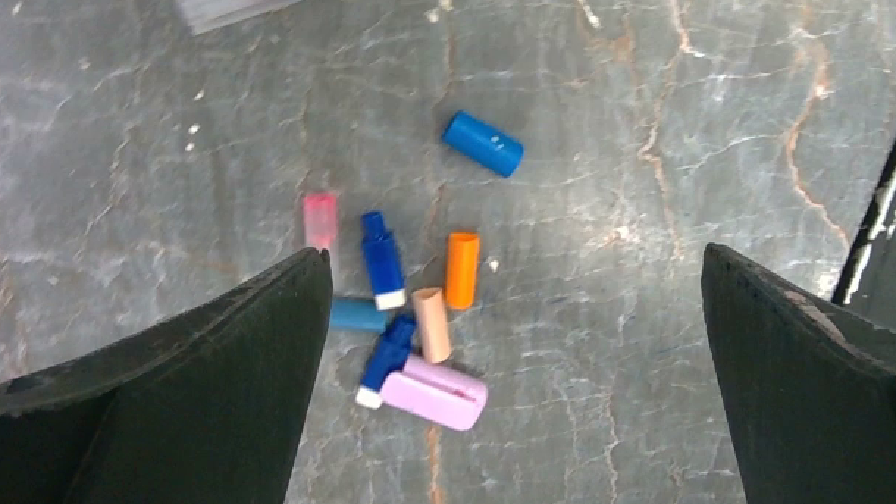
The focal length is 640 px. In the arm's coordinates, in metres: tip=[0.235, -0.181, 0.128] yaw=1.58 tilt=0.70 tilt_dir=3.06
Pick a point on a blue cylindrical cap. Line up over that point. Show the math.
Blue cylindrical cap: at (483, 143)
Spot straight below the gripper: (494, 177)
Offset right in the picture ≈ -0.005 m
Offset up in the picture ≈ 0.014 m
Picture right, in the arm's axes = (cos(yaw), sin(yaw)) = (cos(1.58), sin(1.58)) = (-0.009, 1.000)
Picture up, in the arm's axes = (-sin(yaw), cos(yaw)) = (-1.000, -0.009)
Move = offset right × picture right + offset up × picture up = -0.005 × (-0.009, 1.000) + 0.014 × (-1.000, -0.009) = (-0.014, -0.005) m
Target = tip + move = (0.235, -0.181) + (-0.014, -0.005) = (0.221, -0.186) m
Length of the move = √((-0.014)² + (-0.005)²) = 0.015 m
Lined up before the move (within 0.02 m)? 0.015 < 0.02, so yes
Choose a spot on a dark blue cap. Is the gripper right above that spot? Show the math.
Dark blue cap: at (394, 347)
Spot straight below the gripper: (494, 177)
Offset right in the picture ≈ -0.043 m
Offset up in the picture ≈ -0.072 m
Picture right, in the arm's axes = (cos(yaw), sin(yaw)) = (cos(1.58), sin(1.58)) = (-0.009, 1.000)
Picture up, in the arm's axes = (-sin(yaw), cos(yaw)) = (-1.000, -0.009)
Move = offset right × picture right + offset up × picture up = -0.043 × (-0.009, 1.000) + (-0.072) × (-1.000, -0.009) = (0.072, -0.042) m
Target = tip + move = (0.235, -0.181) + (0.072, -0.042) = (0.307, -0.223) m
Length of the move = √(0.072² + (-0.042)²) = 0.083 m
Lined up (within 0.02 m)? 0.083 ≥ 0.02, so no
